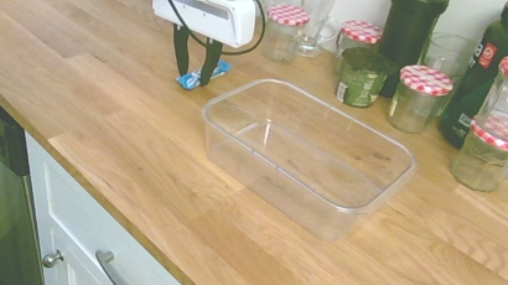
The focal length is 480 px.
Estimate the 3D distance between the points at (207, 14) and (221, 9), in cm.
2.9
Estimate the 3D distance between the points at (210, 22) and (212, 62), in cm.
7.0
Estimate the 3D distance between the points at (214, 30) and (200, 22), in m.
0.033
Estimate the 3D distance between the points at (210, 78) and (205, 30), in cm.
9.0
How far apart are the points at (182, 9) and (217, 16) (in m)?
0.076
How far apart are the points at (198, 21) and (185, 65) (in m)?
0.108
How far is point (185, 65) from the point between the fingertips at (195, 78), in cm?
3.2
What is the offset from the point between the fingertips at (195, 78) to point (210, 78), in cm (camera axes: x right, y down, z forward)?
2.5, 0.4, -3.1
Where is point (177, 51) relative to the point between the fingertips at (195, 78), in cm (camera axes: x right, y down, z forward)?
-3.1, -4.7, -1.1
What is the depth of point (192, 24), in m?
0.808
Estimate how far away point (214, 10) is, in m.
0.768
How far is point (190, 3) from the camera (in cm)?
79.9
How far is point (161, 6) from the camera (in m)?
0.845
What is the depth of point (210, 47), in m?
0.810
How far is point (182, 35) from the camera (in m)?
0.844
